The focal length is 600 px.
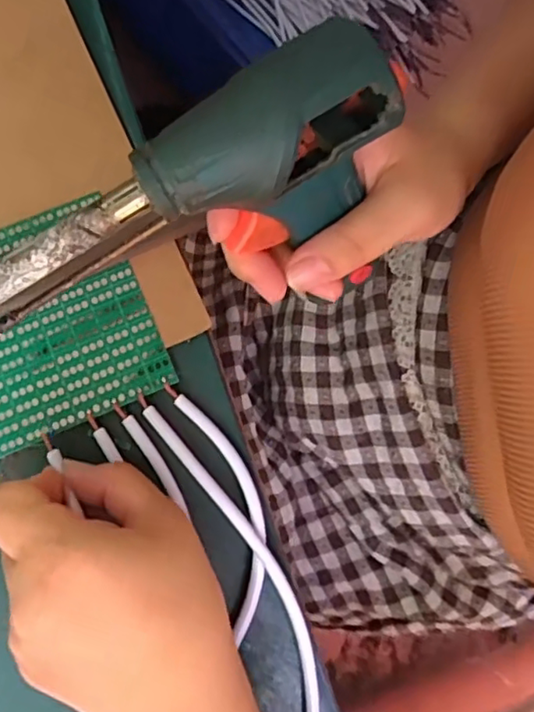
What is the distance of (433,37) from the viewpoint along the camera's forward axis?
863 millimetres

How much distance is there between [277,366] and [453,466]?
11.6cm

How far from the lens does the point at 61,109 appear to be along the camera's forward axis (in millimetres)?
291

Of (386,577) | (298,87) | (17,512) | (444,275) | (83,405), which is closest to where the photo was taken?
(298,87)

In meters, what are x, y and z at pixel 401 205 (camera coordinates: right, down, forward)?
(0.050, -0.061, 0.237)

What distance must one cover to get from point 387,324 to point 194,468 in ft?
0.473

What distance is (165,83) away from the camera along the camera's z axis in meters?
0.872

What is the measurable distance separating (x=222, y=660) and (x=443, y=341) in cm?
19.9

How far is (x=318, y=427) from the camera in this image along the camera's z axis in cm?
38.9

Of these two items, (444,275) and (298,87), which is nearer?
(298,87)

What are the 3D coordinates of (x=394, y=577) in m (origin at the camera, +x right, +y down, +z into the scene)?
(0.074, 0.133, 0.423)

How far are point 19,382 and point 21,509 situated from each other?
0.236ft

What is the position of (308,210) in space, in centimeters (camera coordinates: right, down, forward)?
(1.5, -5.9, 23.5)

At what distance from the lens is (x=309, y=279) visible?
0.813ft

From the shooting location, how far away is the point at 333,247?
24.2cm

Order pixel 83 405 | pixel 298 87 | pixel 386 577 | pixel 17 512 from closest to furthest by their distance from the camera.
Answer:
pixel 298 87, pixel 17 512, pixel 83 405, pixel 386 577

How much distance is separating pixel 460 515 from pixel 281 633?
0.127 metres

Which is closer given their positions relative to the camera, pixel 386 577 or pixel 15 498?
pixel 15 498

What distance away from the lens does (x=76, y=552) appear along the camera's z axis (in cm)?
22.3

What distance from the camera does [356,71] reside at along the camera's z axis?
0.599 feet

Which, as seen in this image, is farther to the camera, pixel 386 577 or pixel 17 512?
pixel 386 577

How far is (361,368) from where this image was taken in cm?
37.1

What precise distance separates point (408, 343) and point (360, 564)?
0.509ft
